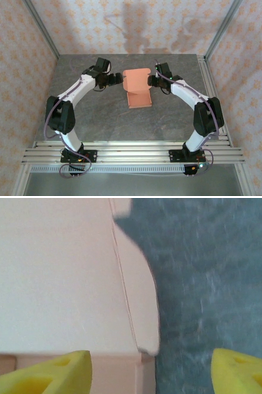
In the tool frame, the paper box near 47,263 is offset from the fingertips by 71mm to the left, 9mm up and 77mm forward.
